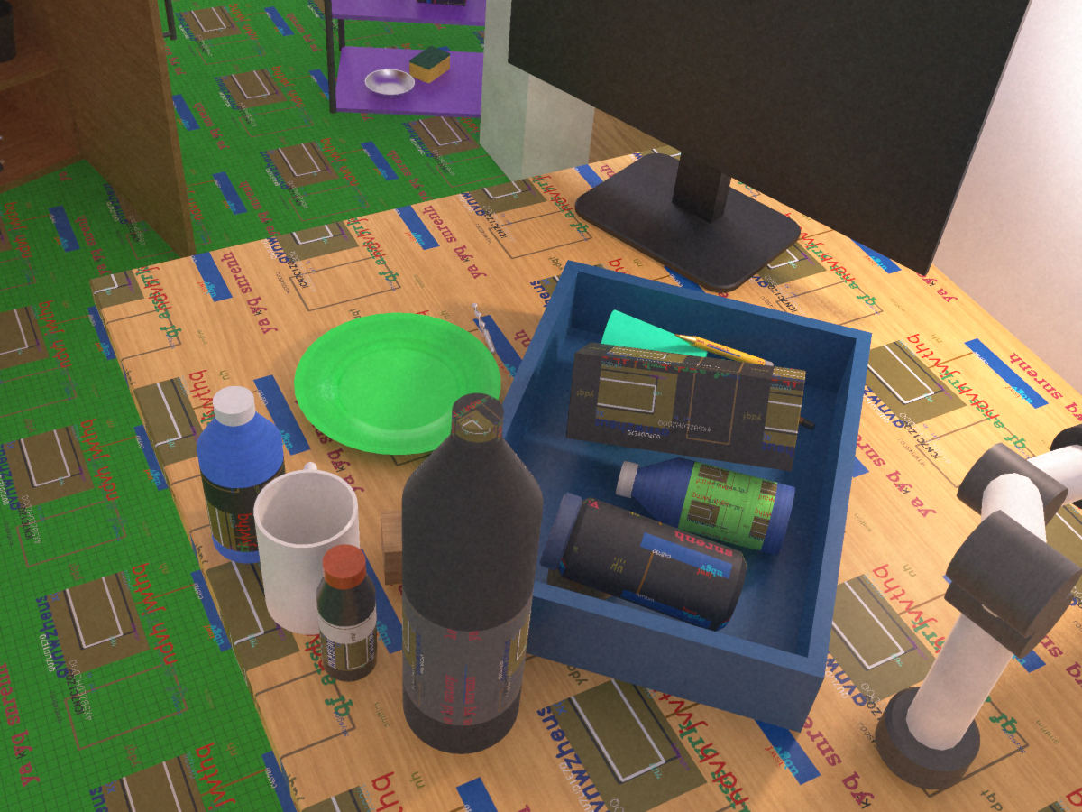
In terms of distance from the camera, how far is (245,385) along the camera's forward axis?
113.7 cm

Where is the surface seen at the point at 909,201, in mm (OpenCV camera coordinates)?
(355, -197, 1166)

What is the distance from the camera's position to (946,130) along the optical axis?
110.3cm

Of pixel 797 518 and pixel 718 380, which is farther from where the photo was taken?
pixel 797 518

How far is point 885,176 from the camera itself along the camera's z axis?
1169 mm

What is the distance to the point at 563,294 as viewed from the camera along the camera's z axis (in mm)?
1151

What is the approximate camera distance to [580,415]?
1.028 meters

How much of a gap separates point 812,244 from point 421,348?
47.9 cm

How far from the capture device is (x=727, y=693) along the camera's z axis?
0.912m

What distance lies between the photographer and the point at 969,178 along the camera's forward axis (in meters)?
1.272

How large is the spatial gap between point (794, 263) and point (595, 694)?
60.6 cm

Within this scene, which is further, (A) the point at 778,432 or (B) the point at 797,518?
(B) the point at 797,518

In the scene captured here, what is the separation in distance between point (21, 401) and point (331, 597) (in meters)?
1.311

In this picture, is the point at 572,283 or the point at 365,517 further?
the point at 572,283

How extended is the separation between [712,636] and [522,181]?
0.694m

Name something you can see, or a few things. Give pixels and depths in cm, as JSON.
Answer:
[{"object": "plate", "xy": [391, 381], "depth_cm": 115.1}, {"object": "bottle", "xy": [467, 582], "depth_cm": 74.0}]

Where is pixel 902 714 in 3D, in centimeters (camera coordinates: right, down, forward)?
(26.8, 22.8, 89.7)

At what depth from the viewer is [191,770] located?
1.531m
